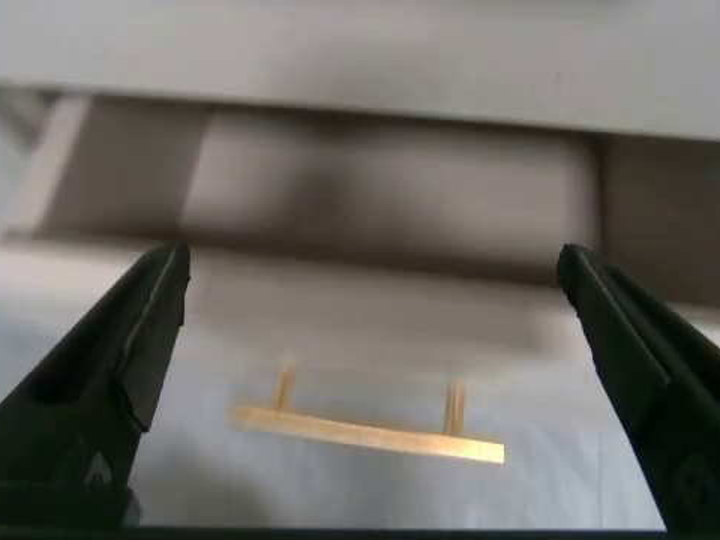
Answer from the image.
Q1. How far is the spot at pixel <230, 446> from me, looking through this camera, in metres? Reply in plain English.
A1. The spot at pixel <230, 446> appears at a camera distance of 0.693 metres.

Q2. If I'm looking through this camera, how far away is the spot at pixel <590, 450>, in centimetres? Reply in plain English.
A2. The spot at pixel <590, 450> appears at a camera distance of 66.7 centimetres.

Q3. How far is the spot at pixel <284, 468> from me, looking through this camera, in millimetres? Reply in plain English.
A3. Along the camera's viewing axis, the spot at pixel <284, 468> is 679 millimetres out.

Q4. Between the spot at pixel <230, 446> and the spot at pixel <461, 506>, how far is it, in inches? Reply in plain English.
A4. The actual distance between the spot at pixel <461, 506> and the spot at pixel <230, 446> is close to 12.9 inches.

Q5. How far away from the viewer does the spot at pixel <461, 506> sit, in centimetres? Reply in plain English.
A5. Relative to the camera, the spot at pixel <461, 506> sits at a depth of 65.0 centimetres.

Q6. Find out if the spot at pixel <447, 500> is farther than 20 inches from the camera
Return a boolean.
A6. true

